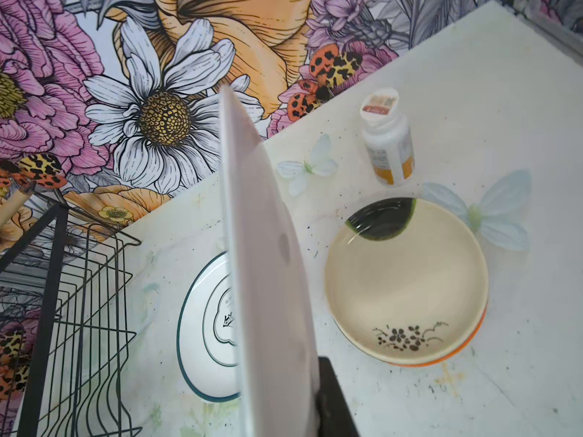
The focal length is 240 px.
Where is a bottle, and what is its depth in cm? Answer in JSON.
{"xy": [385, 122], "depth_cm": 24.0}
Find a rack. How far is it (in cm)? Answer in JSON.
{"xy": [45, 299], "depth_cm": 32.1}
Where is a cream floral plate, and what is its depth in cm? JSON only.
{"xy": [407, 274], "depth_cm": 25.0}
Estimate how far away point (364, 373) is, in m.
0.260
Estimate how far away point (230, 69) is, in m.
0.383
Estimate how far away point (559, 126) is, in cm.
26.1
